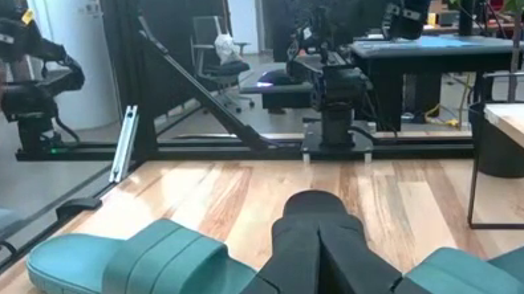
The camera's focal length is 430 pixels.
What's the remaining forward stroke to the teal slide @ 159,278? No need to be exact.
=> Approx. 21 cm
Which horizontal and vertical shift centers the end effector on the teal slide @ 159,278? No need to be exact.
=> Left: 11 cm and down: 16 cm
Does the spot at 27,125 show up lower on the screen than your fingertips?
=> No
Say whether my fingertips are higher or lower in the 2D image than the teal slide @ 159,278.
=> Higher
